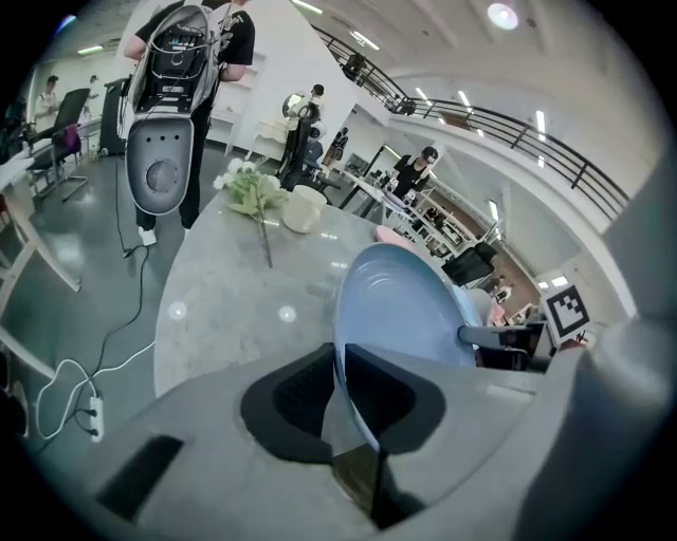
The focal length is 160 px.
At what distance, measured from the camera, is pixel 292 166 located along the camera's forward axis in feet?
4.004

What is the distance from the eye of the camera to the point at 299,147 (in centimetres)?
107.3

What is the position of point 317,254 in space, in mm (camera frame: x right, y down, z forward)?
(-48, -27, 363)

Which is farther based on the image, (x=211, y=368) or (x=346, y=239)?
(x=346, y=239)

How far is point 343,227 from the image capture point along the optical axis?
0.537 m

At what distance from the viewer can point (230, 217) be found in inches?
11.43

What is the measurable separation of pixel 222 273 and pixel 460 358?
377 millimetres

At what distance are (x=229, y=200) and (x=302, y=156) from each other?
1105 mm

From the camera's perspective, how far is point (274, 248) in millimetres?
302

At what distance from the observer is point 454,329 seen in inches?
7.55

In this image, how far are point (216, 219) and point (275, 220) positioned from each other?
0.443 feet

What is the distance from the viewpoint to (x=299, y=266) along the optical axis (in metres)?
0.306

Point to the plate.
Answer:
[407,316]

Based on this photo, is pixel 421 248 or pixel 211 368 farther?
pixel 421 248

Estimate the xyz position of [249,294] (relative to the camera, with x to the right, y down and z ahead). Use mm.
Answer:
(-131, 42, 213)

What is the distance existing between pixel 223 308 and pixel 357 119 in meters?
6.699

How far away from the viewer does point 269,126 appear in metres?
2.170

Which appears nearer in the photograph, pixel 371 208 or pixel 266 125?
pixel 371 208
